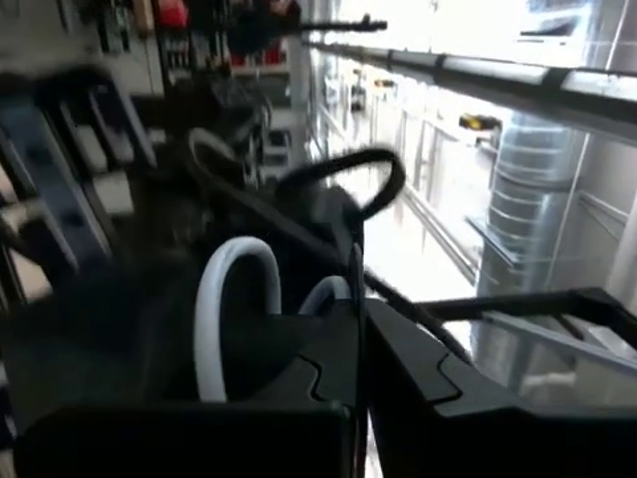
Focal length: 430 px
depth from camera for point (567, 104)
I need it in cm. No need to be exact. 163
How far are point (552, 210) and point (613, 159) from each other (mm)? 413
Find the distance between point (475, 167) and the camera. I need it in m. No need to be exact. 3.70
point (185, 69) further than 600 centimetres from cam no
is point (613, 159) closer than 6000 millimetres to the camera yes
